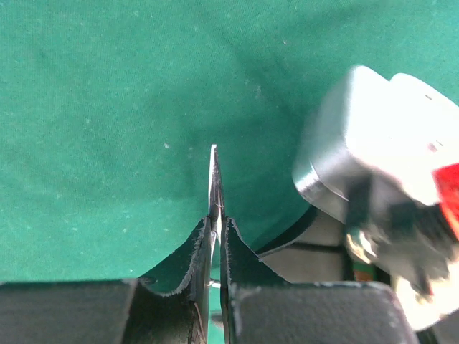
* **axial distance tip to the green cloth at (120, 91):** 1 inch
